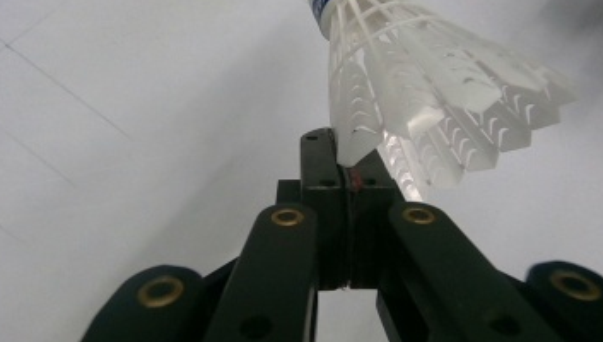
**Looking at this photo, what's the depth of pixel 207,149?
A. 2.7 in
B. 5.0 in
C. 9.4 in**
C

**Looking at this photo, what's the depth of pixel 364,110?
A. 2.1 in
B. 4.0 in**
B

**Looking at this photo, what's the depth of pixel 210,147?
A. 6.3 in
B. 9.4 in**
B

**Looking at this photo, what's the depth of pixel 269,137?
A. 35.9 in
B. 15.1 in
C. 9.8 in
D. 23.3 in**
C

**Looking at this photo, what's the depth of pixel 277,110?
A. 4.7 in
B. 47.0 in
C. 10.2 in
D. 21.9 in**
C

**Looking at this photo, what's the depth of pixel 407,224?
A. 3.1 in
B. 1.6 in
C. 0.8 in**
A

